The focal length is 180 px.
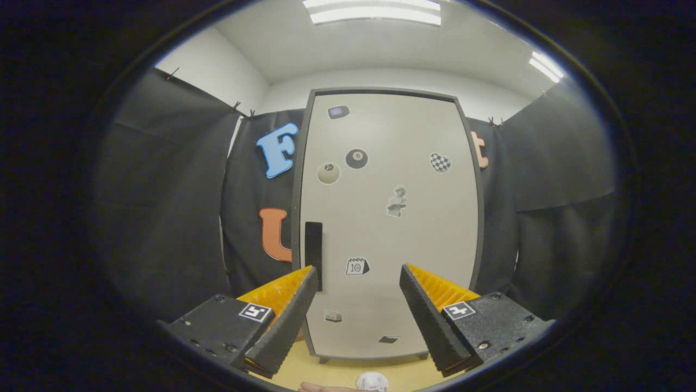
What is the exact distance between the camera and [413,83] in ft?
4.633

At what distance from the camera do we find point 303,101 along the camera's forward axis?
1576 mm

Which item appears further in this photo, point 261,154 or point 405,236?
point 261,154

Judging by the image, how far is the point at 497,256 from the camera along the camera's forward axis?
0.755m

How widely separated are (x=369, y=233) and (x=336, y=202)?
0.089 meters

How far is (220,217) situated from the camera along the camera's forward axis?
1032mm

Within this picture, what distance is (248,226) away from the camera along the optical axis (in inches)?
38.34

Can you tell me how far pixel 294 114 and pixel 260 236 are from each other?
0.930 m

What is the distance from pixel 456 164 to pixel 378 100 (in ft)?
0.794

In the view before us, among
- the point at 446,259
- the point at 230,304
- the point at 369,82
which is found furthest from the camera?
the point at 369,82

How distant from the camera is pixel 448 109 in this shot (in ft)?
1.104

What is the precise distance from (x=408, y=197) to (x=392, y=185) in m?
0.040

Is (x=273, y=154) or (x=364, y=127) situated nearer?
(x=364, y=127)

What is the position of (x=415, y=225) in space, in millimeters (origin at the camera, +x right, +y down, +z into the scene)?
(114, 48, 313)

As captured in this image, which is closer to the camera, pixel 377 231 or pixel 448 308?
pixel 448 308

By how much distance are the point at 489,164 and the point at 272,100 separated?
91.34 inches

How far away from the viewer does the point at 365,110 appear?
0.346 m

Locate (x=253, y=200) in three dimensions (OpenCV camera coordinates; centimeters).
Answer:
(-62.7, -2.2, 98.6)

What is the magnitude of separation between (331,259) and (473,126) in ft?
4.333

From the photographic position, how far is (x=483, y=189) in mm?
911

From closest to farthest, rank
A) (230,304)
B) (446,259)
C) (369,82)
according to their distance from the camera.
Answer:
(230,304), (446,259), (369,82)

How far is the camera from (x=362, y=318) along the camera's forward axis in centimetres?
29.8

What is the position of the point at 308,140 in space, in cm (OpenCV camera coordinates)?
(-9.5, -15.0, 34.5)
